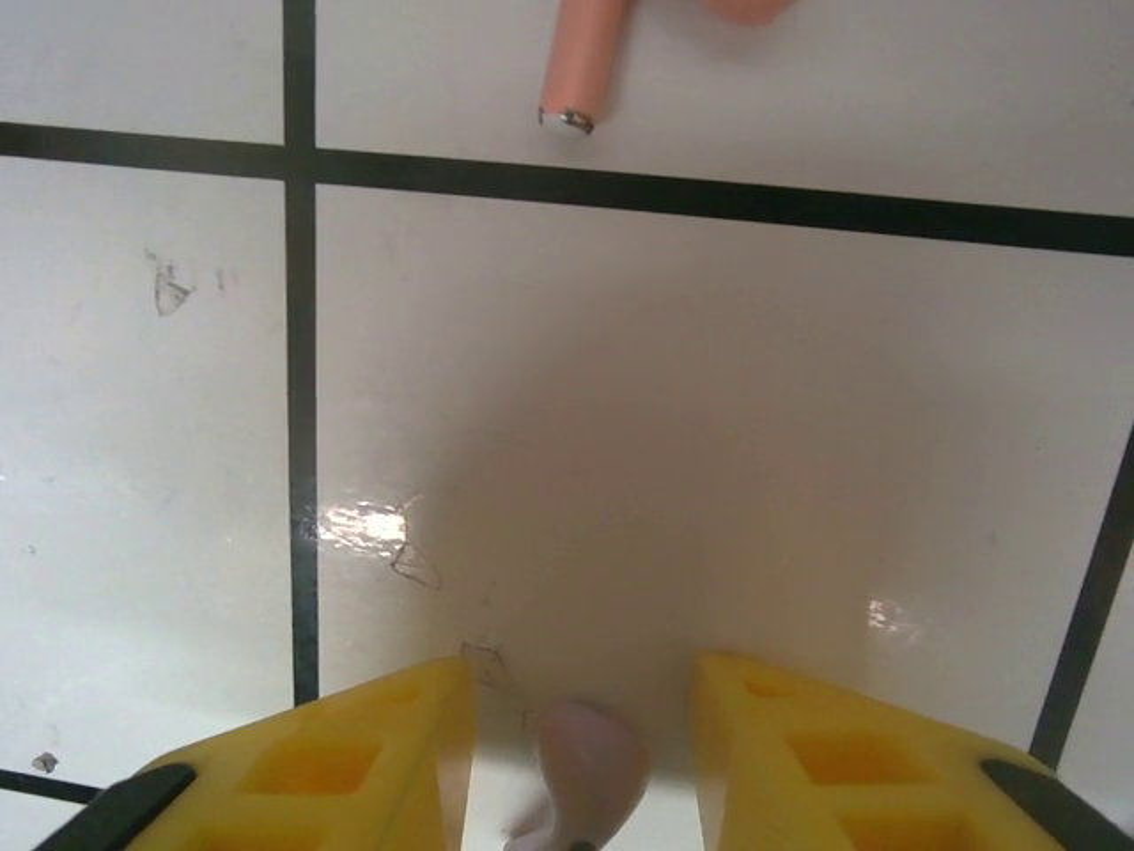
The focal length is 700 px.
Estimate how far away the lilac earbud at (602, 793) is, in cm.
9.0
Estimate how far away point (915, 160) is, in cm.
7.3
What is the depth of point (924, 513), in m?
0.083
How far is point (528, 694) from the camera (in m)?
0.097
